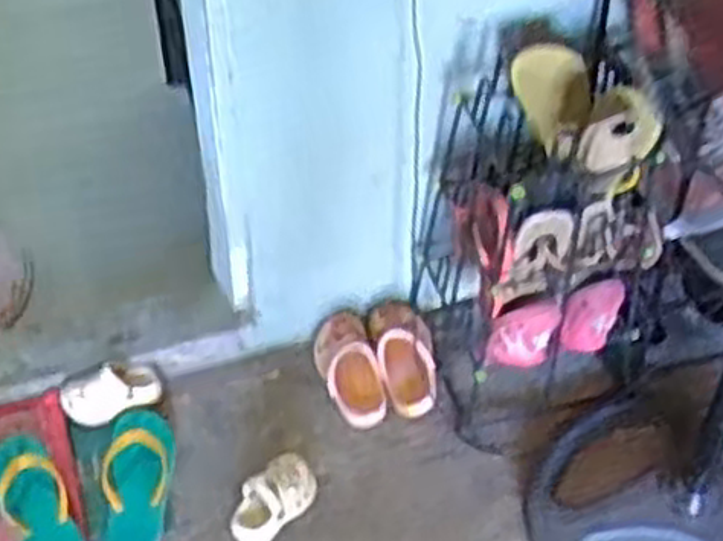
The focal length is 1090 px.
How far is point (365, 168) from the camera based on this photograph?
5.924 ft

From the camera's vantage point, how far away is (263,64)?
1.64 meters

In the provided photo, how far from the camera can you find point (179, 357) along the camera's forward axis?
1913 millimetres

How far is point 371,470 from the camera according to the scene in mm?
1842

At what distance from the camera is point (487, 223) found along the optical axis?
1.60 metres

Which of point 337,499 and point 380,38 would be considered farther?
point 337,499

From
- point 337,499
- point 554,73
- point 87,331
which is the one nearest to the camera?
point 554,73

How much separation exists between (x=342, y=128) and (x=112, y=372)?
57.2cm

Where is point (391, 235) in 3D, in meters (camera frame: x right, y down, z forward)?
(0.052, -0.061, 1.902)

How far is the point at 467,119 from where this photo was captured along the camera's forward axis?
1693mm

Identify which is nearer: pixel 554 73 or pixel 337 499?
pixel 554 73

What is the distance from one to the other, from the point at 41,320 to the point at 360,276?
24.27 inches

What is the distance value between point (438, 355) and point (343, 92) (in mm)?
518

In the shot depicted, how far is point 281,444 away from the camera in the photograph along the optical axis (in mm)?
1871

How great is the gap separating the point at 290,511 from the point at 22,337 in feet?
2.08

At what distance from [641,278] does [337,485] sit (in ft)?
2.02

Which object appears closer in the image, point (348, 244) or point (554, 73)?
point (554, 73)

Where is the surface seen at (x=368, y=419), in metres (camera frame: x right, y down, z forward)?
(0.012, 0.259, 1.877)

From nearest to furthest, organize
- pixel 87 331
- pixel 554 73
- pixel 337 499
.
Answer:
pixel 554 73 < pixel 337 499 < pixel 87 331

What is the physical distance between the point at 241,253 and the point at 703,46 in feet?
2.67

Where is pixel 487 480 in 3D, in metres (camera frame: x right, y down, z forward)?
(0.213, 0.356, 1.831)

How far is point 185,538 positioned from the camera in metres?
1.70

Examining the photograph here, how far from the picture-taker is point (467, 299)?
6.237 feet
